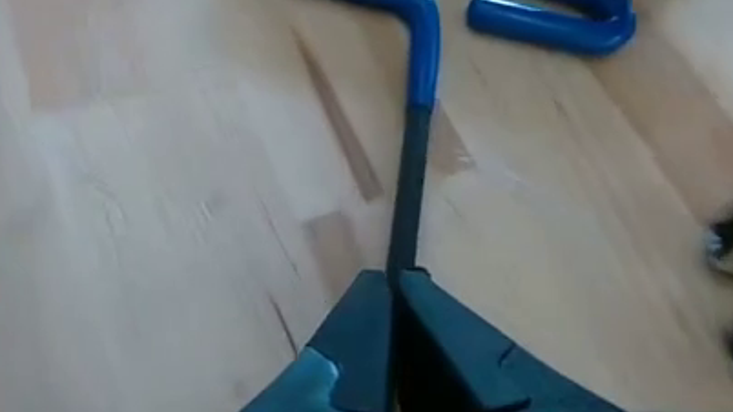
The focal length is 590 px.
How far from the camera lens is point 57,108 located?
4.23 inches

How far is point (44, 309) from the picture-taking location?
0.302 ft

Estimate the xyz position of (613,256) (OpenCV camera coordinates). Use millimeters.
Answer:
(48, 10, 118)

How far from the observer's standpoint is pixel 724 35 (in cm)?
15.4

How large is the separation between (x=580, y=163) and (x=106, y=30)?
0.10m

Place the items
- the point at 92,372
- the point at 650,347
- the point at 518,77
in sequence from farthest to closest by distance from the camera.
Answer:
the point at 518,77, the point at 650,347, the point at 92,372

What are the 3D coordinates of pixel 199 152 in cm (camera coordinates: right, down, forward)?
(-3.1, -1.0, 11.0)

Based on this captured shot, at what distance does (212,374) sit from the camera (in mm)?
93

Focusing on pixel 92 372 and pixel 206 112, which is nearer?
pixel 92 372

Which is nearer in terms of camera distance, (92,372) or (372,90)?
(92,372)

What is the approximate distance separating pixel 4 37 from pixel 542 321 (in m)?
0.12

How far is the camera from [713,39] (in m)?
0.15

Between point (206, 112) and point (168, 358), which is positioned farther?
point (206, 112)

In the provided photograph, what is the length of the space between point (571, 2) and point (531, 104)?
0.04 m

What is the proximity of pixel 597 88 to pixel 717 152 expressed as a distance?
0.099 feet

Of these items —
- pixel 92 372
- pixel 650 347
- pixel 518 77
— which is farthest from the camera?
pixel 518 77

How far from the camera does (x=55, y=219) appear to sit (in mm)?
98

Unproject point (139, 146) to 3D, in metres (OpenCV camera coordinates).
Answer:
(-0.042, -0.011, 0.108)

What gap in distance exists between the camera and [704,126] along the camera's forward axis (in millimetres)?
139

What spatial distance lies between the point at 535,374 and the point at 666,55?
0.363ft

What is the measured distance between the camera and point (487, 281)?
110 mm

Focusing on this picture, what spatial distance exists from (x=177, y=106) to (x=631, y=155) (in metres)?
0.10

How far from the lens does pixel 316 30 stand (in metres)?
0.13
